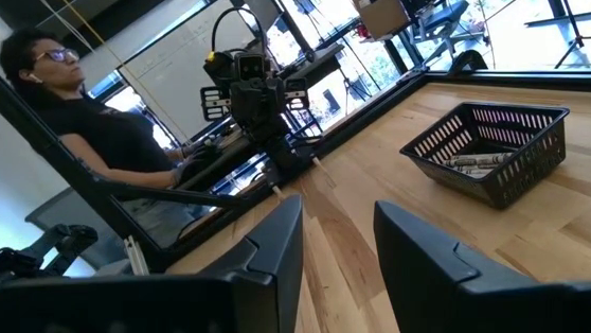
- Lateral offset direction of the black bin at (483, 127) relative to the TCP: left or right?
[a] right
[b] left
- a
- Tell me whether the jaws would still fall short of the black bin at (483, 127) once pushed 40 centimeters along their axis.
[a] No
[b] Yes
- a
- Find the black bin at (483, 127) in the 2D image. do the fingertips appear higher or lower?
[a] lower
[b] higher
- a
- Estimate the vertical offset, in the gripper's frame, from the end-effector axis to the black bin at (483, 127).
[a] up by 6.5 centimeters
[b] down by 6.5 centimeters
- b
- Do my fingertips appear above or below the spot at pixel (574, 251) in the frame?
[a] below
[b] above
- b
